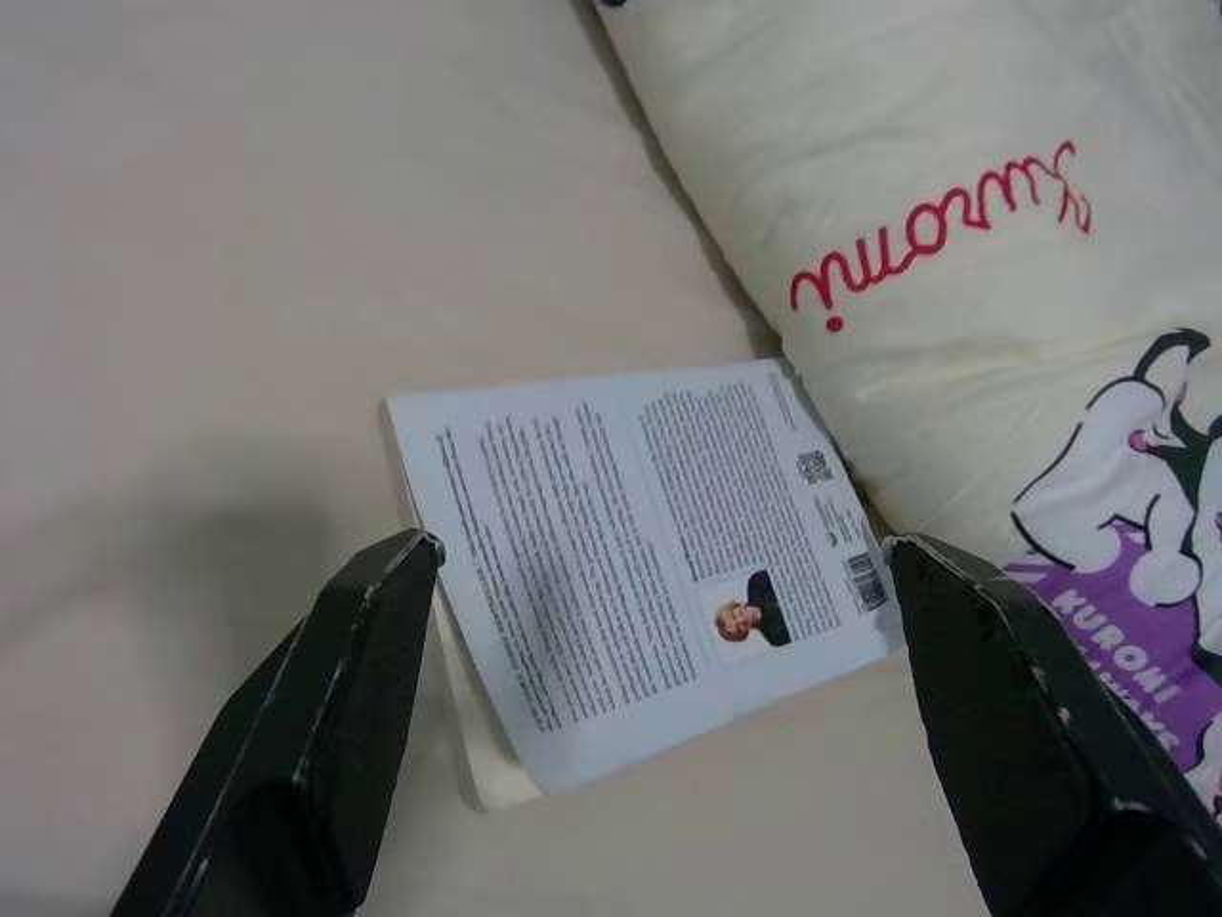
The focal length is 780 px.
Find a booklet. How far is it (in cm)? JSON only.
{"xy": [640, 545], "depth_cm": 30.8}
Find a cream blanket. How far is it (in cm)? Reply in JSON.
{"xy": [955, 287], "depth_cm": 31.4}
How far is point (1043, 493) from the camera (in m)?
0.304
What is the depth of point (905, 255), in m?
0.318
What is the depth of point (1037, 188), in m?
0.322
